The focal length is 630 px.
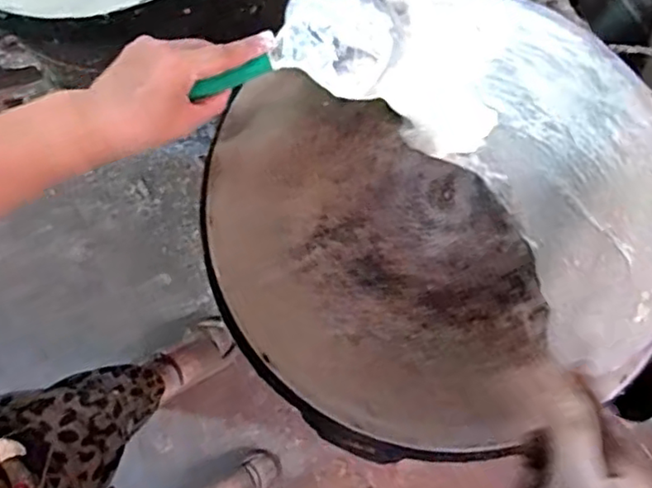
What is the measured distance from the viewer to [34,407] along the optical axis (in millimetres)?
747

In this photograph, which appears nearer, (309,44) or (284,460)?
(309,44)

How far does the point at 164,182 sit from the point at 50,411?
2.565ft

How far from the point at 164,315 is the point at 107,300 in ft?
0.442

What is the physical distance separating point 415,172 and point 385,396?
7.11 inches

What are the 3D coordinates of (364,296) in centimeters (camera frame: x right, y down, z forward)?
(3.0, 4.1, 50.3)

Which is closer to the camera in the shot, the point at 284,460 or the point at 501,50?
the point at 501,50

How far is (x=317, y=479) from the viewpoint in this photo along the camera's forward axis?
1354 mm

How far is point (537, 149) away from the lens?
1.683ft

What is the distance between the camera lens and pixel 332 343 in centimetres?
50.0

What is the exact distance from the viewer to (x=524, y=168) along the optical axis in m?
0.510

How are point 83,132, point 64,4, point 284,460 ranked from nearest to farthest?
point 83,132
point 64,4
point 284,460

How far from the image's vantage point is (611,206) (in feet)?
1.646

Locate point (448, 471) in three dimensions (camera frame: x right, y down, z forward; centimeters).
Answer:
(25.1, 46.7, 132.2)

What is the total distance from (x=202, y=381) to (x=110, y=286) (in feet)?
0.981

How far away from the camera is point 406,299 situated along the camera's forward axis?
499 mm

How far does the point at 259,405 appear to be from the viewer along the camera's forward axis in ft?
4.524

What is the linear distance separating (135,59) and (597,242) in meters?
0.384

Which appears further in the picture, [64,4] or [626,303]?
[64,4]

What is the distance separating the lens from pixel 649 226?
0.500 m

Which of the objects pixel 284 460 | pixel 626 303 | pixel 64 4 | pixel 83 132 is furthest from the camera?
pixel 284 460

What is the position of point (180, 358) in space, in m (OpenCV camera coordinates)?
(-0.310, 0.244, 1.343)

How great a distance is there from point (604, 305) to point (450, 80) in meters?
0.218
